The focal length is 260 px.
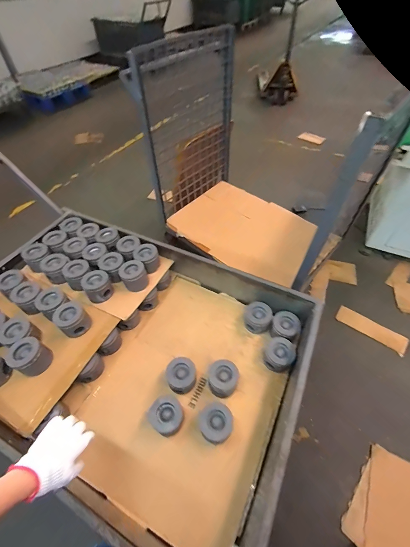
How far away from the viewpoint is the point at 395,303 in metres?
1.629

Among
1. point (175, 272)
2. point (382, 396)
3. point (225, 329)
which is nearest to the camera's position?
point (225, 329)

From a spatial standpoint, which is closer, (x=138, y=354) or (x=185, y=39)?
(x=138, y=354)

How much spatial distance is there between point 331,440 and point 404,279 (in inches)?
45.50

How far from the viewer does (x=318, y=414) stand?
1502mm

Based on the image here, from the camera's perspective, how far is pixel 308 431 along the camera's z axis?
49.09 inches

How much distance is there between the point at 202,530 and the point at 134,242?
878 mm

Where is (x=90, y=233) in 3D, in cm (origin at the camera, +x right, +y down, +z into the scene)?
(-48.6, -17.1, 108.6)

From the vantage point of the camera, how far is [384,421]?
1.312 m

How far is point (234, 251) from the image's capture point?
177.0 cm

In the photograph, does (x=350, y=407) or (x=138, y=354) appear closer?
(x=138, y=354)

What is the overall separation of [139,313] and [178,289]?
0.593ft

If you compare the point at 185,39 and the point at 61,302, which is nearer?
the point at 61,302

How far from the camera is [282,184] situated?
2.217 m

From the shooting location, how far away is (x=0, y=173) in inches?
60.44

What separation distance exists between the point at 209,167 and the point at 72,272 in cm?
138.2

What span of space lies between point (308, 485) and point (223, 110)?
7.112ft

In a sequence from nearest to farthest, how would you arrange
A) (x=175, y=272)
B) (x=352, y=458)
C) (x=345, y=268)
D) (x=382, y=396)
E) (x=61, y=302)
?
(x=61, y=302), (x=175, y=272), (x=352, y=458), (x=382, y=396), (x=345, y=268)

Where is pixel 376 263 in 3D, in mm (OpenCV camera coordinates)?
(1238, -71, 1841)

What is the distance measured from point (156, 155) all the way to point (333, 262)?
1.372 meters

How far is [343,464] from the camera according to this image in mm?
1216

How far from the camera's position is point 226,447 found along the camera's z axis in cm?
70.1

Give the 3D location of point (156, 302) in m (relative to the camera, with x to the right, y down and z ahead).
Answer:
(-0.187, 0.111, 0.994)
